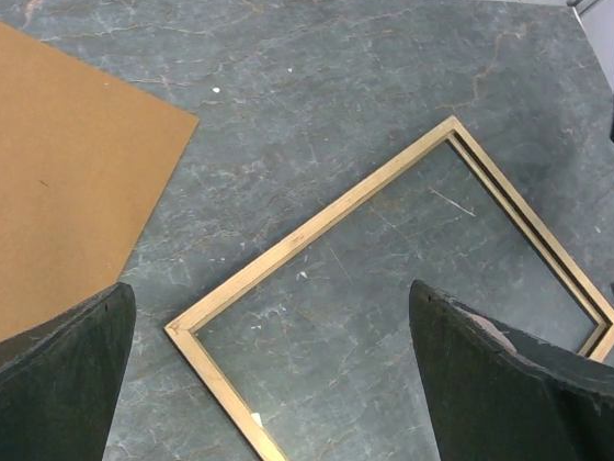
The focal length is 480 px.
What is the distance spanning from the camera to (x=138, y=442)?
389 mm

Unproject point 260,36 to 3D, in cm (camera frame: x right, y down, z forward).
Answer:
(-5.7, -23.1, 56.5)

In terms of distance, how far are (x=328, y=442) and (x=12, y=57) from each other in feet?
1.592

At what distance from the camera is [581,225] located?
2.146 ft

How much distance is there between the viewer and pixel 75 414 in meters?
0.100

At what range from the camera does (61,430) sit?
9.4 cm

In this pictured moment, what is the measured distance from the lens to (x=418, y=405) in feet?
1.606

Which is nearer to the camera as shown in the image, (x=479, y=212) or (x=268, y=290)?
(x=268, y=290)

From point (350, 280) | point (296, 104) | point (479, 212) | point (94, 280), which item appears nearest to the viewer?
point (94, 280)

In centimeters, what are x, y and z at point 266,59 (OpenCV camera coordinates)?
(-4.8, -20.1, 55.8)

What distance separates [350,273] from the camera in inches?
20.04

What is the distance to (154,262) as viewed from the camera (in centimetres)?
44.0

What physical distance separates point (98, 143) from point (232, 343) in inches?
9.26

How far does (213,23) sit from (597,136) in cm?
57.4

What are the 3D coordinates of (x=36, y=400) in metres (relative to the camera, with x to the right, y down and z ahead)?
(-0.050, 0.032, 0.084)

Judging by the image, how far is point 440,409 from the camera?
0.124m

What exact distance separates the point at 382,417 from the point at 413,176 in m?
0.278

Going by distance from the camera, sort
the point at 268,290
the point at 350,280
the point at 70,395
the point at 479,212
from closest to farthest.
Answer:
the point at 70,395 < the point at 268,290 < the point at 350,280 < the point at 479,212

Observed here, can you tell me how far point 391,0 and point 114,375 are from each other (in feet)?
2.187

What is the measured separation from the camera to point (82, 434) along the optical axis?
10.5 centimetres

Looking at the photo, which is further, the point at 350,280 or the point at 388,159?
the point at 388,159

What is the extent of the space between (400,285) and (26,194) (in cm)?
38.6

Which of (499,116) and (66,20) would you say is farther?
(499,116)
